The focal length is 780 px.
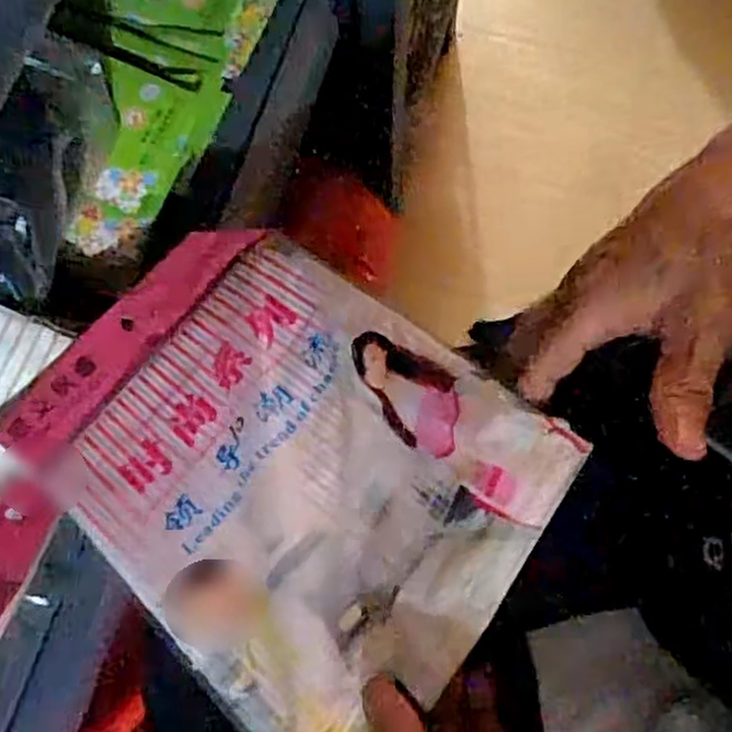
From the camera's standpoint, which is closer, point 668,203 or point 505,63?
point 668,203

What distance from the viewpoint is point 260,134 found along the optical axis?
2.487 feet

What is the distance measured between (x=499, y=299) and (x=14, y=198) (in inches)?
35.98

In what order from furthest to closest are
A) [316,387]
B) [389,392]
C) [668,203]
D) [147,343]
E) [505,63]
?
[505,63] → [147,343] → [316,387] → [389,392] → [668,203]

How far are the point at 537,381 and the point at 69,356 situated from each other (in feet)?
1.01

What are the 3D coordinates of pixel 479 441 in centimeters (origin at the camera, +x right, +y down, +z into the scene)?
(5.4, 3.6, 37.4)

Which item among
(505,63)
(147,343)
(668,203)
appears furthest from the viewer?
(505,63)

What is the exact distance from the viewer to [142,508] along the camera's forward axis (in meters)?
0.47

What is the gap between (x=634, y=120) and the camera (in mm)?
1259

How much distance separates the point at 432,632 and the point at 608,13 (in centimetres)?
112.9

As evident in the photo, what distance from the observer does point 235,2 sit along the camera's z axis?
67.2cm

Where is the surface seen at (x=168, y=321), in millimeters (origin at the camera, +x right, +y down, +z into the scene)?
(-135, -30, 527)

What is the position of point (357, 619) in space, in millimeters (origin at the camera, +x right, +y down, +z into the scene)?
(-5, 129, 399)

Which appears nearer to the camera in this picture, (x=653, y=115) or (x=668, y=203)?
(x=668, y=203)

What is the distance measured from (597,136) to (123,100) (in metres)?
0.90

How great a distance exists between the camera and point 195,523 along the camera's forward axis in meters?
0.45

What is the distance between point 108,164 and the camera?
0.58m

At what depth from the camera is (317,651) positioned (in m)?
0.40

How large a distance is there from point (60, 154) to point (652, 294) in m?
0.38

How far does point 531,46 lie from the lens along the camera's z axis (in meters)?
1.24

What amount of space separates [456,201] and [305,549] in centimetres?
93.6

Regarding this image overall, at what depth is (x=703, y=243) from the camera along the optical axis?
326 millimetres

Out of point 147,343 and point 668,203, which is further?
point 147,343
